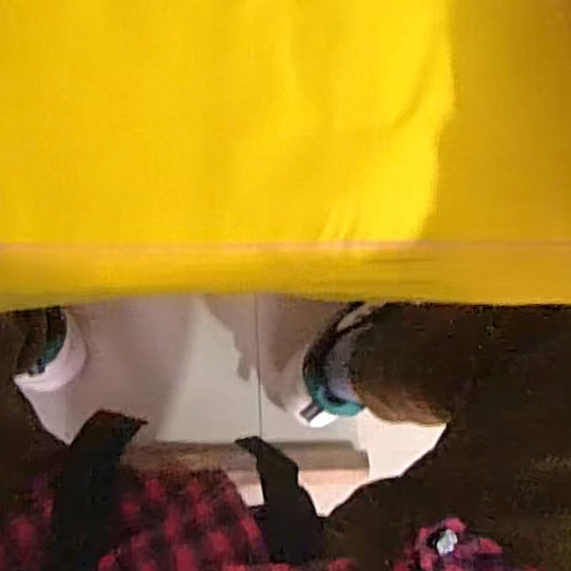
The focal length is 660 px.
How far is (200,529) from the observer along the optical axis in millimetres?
302

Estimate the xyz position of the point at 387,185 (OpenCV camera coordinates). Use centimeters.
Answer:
(4.9, -5.0, 32.2)

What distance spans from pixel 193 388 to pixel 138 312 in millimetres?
108

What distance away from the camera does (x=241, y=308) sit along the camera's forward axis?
2.508 feet

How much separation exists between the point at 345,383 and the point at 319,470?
6.21 inches

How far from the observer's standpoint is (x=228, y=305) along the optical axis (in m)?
0.763

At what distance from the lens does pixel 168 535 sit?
0.999 ft

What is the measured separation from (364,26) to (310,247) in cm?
11.2

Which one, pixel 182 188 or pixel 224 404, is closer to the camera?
pixel 182 188

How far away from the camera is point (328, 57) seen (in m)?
0.318

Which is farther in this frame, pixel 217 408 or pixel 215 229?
pixel 217 408

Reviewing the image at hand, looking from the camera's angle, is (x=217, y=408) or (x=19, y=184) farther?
(x=217, y=408)

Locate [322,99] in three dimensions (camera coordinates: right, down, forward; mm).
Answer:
(17, -91, 317)

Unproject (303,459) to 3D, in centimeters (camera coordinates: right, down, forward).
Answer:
(1.9, 19.9, 77.6)

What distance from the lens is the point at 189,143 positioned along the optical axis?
315 mm

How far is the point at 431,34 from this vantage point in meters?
0.326

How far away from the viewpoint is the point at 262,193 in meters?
0.316

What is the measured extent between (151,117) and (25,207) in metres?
0.073

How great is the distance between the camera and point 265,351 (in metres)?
0.771

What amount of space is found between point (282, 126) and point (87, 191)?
0.099 meters

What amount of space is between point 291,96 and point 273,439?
53.1 cm
